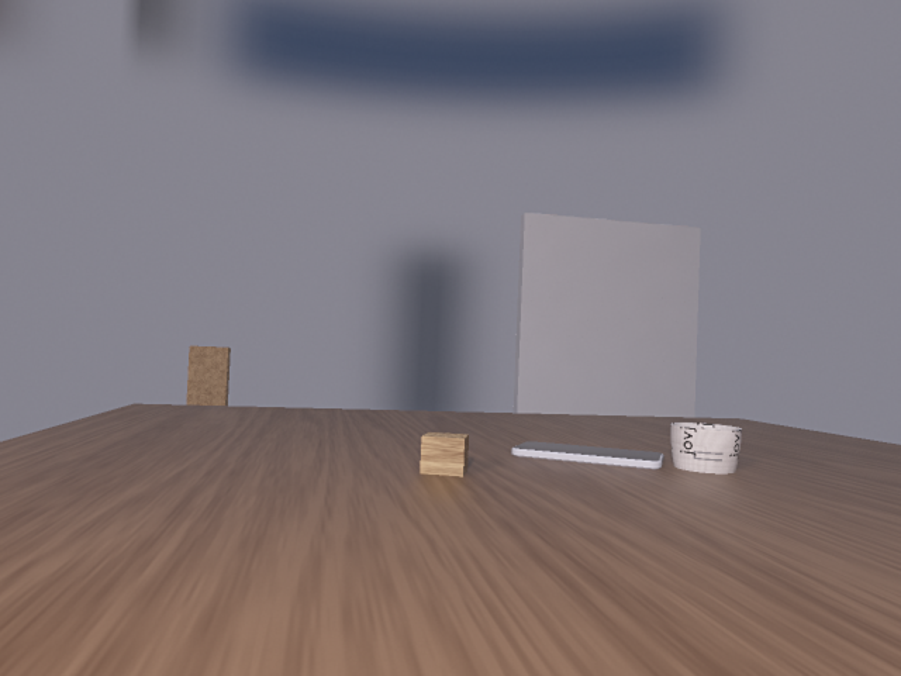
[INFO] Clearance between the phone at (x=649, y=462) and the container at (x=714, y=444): 10 millimetres
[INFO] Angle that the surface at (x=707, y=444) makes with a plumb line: 4°
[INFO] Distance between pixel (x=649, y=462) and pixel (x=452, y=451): 210 millimetres
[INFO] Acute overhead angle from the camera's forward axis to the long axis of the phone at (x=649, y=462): 70°
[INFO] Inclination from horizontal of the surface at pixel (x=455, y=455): 90°
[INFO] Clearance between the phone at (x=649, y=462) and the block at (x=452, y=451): 110 millimetres
